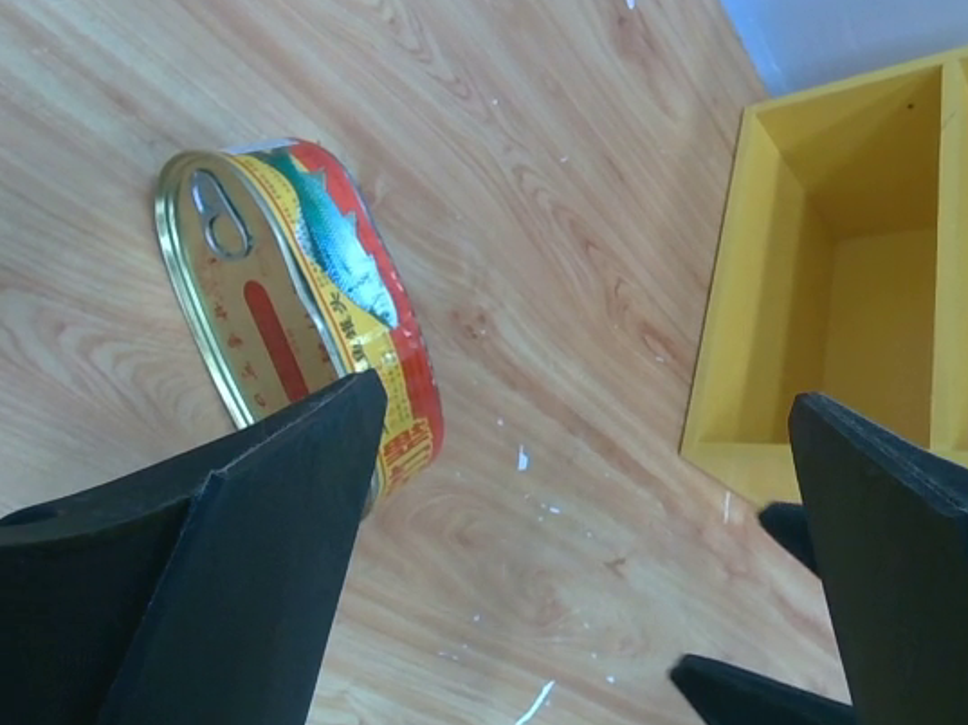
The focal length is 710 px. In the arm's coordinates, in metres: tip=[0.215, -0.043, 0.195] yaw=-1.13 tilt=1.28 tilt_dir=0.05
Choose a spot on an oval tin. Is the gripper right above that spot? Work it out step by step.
Oval tin: pixel (294, 300)
Where the gripper would land: (192, 421)
Error right in the picture: about 0.001 m
Error up in the picture: about 0.039 m
Picture right, in the arm's axes = (cos(yaw), sin(yaw)) = (cos(-1.13), sin(-1.13)) = (0.427, -0.904)
Picture up, in the arm's axes = (-sin(yaw), cos(yaw)) = (0.904, 0.427)
Move = error right * picture right + error up * picture up = 0.001 * (0.427, -0.904) + 0.039 * (0.904, 0.427) = (0.036, 0.016) m
Goal = tip + move = (0.215, -0.043) + (0.036, 0.016) = (0.251, -0.027) m
Length of the move = sqrt(0.036^2 + 0.016^2) = 0.039 m
Lined up (within 0.02 m)? 0.039 >= 0.02, so no
